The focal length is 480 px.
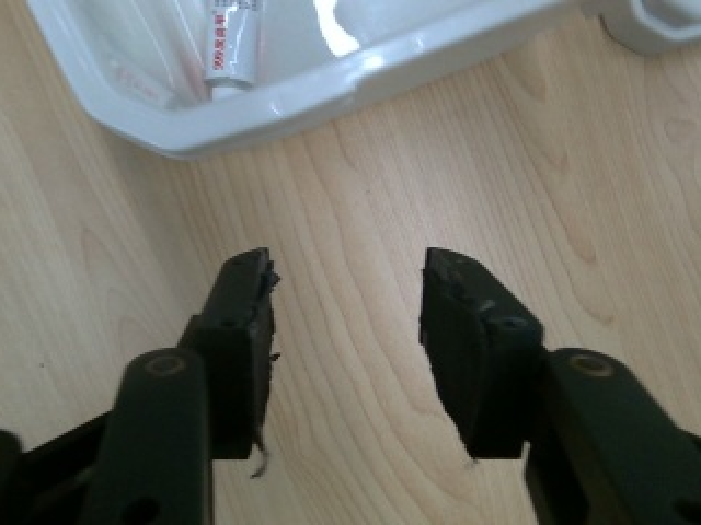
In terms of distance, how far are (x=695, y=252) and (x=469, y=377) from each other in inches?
8.86

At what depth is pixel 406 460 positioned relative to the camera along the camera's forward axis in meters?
0.25

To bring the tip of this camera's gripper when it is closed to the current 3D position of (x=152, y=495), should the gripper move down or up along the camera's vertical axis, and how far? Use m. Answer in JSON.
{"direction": "down", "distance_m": 0.017}

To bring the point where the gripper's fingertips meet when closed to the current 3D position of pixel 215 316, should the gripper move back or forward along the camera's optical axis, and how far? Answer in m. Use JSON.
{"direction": "back", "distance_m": 0.037}

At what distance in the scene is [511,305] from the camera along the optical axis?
81 millimetres

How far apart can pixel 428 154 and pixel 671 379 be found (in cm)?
17.2

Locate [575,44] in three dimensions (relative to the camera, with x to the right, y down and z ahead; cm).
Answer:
(10.2, -10.0, 22.6)

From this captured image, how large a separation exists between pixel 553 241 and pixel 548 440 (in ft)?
0.60

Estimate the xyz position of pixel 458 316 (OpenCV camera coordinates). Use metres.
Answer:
(0.019, 0.009, 0.085)

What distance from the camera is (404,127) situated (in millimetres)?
222

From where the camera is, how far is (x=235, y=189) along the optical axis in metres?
0.22

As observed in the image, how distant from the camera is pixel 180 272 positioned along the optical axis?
0.723 ft

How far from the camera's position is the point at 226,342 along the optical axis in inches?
2.85

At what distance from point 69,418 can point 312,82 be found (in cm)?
21.9

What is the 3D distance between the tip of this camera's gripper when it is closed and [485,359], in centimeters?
4.4

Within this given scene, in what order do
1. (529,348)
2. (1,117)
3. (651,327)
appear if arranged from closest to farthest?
(529,348)
(1,117)
(651,327)

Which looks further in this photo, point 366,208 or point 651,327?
point 651,327

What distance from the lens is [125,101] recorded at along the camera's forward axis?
0.09 metres

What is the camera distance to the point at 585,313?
9.69 inches

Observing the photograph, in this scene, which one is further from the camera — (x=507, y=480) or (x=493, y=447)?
(x=507, y=480)

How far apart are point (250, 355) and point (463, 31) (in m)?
0.07

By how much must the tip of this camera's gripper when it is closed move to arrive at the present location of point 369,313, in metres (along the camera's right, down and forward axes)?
(0.009, 0.019, 0.121)

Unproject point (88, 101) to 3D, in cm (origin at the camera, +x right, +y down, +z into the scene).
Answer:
(-5.1, -3.1, 8.8)

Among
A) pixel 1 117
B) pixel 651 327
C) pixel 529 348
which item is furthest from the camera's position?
pixel 651 327

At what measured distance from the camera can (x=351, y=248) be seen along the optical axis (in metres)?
0.23

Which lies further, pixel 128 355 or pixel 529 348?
pixel 128 355

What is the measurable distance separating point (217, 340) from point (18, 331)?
0.20 m
